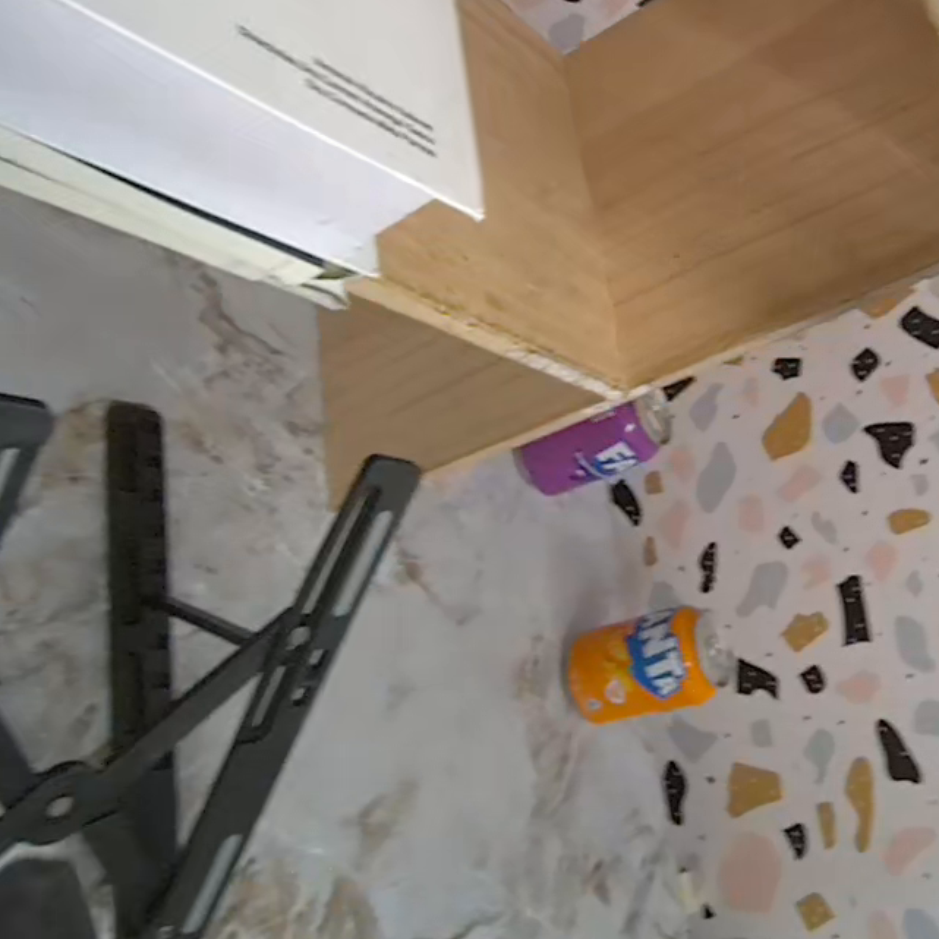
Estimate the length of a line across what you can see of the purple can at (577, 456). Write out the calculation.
Actual size ≈ 12.2 cm
Opposite edges: (526, 477), (669, 420)
Apparent size = sqrt((669 - 526)^2 + (477 - 420)^2) = 154 px
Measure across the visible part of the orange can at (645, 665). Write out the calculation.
Actual size ≈ 11.9 cm
Opposite edges: (567, 687), (721, 645)
Apparent size = sqrt((721 - 567)^2 + (687 - 645)^2) = 160 px
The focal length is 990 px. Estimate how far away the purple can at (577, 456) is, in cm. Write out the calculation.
Depth = focal length * actual size / apparent size = 990 * 12.2 / 154 = 78.4 cm
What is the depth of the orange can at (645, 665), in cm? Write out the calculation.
Depth = focal length * actual size / apparent size = 990 * 11.9 / 160 = 73.6 cm
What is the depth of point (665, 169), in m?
0.509
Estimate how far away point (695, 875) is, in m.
0.849
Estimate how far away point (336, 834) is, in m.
0.523
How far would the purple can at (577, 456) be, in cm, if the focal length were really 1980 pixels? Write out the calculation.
Depth = focal length * actual size / apparent size = 1980 * 12.2 / 154 = 156.9 cm
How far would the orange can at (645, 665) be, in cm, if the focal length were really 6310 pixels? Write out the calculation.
Depth = focal length * actual size / apparent size = 6310 * 11.9 / 160 = 469.3 cm
